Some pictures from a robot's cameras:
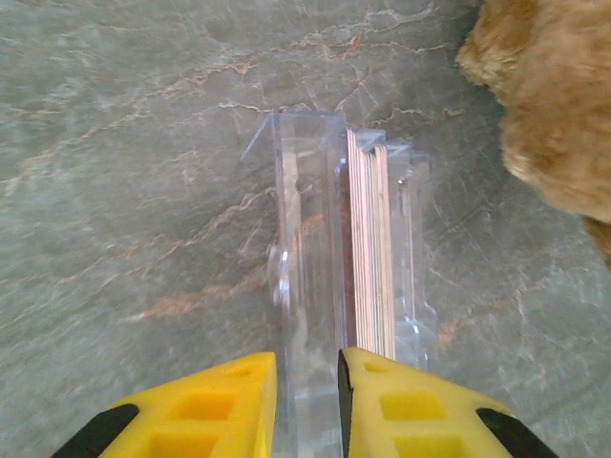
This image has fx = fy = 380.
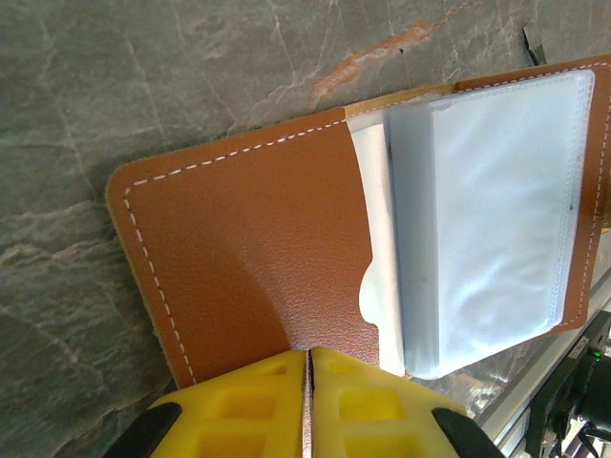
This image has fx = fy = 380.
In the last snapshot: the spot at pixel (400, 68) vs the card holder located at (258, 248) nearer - The card holder located at (258, 248)
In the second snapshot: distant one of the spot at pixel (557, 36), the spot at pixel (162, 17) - The spot at pixel (557, 36)
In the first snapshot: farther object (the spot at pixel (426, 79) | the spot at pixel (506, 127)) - The spot at pixel (426, 79)
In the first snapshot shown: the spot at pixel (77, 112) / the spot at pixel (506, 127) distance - 193 mm
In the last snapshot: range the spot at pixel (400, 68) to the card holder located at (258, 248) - 70 mm
